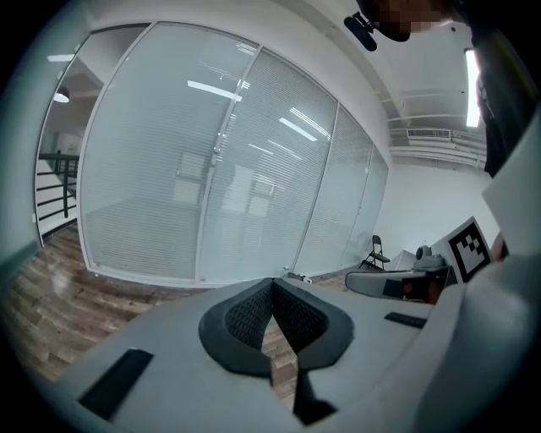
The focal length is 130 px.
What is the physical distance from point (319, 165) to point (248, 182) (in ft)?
2.796

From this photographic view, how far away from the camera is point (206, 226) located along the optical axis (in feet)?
3.228

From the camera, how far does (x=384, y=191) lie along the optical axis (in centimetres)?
249.4

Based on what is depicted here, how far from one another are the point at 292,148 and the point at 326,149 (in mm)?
513

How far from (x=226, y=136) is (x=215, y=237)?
32.66 inches

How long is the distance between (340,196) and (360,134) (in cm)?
113.0

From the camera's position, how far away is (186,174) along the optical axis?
2.683ft

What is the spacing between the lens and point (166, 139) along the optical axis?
0.679m

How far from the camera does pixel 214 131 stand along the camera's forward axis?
0.817 m

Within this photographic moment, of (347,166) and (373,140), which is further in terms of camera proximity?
(373,140)

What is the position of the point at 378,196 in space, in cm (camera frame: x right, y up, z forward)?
(240.3, 44.9, 235.4)

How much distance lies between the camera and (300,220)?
1.427 m

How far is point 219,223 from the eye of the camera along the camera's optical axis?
3.380ft

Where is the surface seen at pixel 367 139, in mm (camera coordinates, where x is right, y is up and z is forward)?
(1677, 1353, 1710)

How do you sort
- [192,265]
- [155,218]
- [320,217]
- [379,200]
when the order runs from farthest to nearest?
[379,200] → [320,217] → [192,265] → [155,218]

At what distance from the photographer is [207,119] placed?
30.18 inches

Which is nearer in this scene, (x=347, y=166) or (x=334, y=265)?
(x=347, y=166)

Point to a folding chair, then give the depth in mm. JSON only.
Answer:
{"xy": [375, 251], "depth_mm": 2499}
